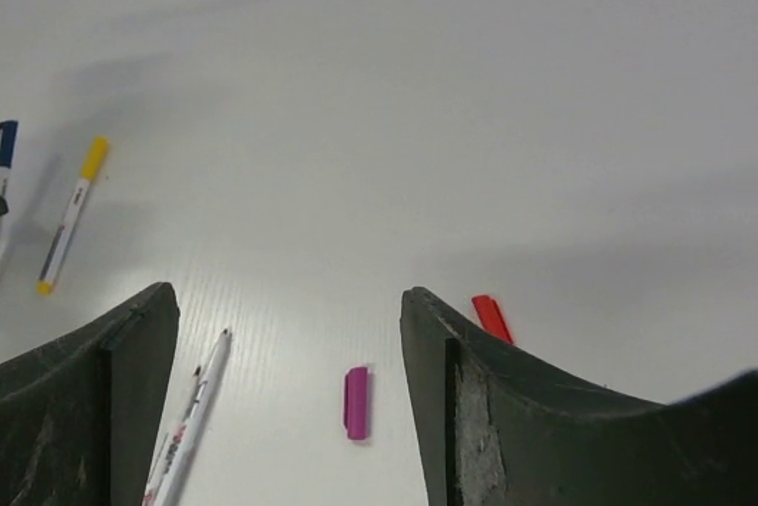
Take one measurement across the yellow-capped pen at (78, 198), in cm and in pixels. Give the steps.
True size: about 14.1 cm
Opposite edges: (41, 293), (103, 137)
Apparent size = sqrt((103 - 41)^2 + (293 - 137)^2) = 168 px
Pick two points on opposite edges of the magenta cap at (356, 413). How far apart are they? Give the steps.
True size: about 4.2 cm
Opposite edges: (356, 367), (356, 440)
Apparent size = 440 - 367 = 73 px
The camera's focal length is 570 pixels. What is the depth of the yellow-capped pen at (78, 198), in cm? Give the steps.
Depth = focal length * true size / apparent size = 570 * 14.1 / 168 = 47.8 cm
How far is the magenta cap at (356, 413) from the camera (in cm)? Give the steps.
Depth = focal length * true size / apparent size = 570 * 4.2 / 73 = 32.8 cm
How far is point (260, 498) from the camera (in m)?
0.33
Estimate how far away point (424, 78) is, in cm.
44.6
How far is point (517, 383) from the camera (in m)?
0.08
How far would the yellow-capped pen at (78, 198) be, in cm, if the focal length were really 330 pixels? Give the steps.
Depth = focal length * true size / apparent size = 330 * 14.1 / 168 = 27.7 cm
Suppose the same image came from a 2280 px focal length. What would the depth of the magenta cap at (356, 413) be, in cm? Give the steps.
Depth = focal length * true size / apparent size = 2280 * 4.2 / 73 = 131.2 cm
